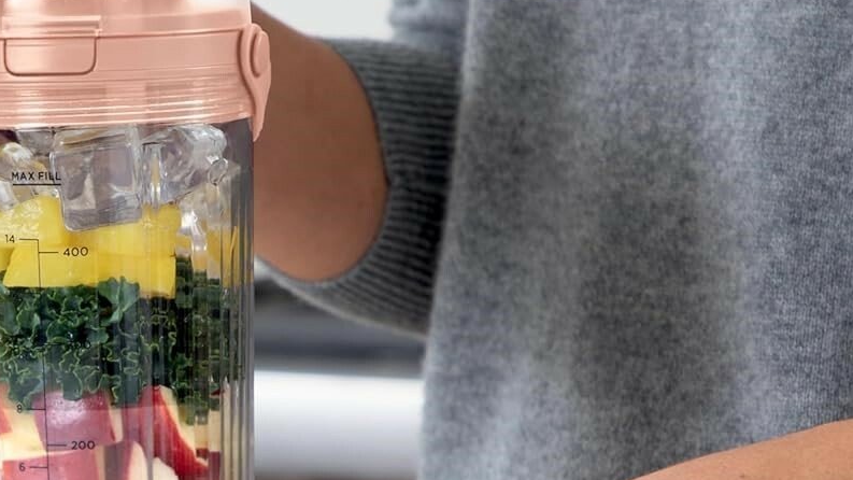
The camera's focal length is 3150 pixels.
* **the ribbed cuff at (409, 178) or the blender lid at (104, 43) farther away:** ribbed cuff
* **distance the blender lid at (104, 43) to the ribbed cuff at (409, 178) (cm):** 26.9
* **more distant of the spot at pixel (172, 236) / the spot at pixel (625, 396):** spot at pixel (625, 396)
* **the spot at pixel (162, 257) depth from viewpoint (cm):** 80.1
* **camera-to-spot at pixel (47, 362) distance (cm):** 79.8
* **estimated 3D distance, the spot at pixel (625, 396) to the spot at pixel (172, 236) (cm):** 21.6
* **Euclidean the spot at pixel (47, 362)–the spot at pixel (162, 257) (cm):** 3.9
